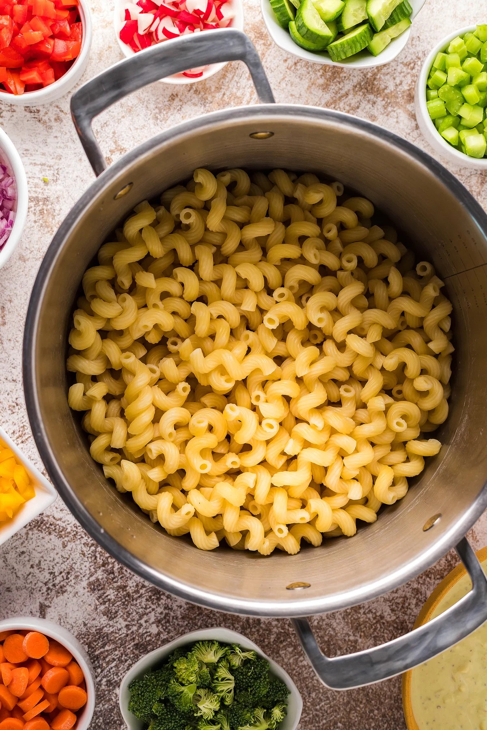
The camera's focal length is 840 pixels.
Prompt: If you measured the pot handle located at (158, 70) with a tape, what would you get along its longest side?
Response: 0.097 meters

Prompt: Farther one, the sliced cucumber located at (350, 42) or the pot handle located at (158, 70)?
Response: the sliced cucumber

